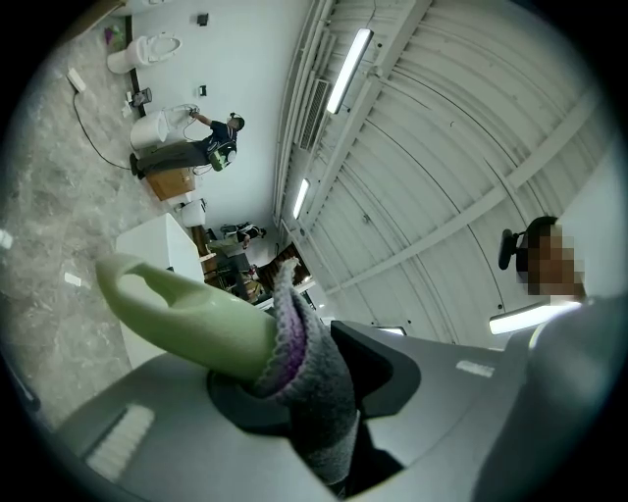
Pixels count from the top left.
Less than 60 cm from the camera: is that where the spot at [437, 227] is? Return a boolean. False
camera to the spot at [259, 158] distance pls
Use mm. Around 2912 mm.
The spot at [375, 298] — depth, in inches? About 103.8 in.
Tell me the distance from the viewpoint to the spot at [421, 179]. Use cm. Somewhere near 130.0 cm.
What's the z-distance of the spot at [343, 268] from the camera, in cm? It's 317.0 cm away.
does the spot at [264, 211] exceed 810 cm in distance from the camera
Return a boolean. False
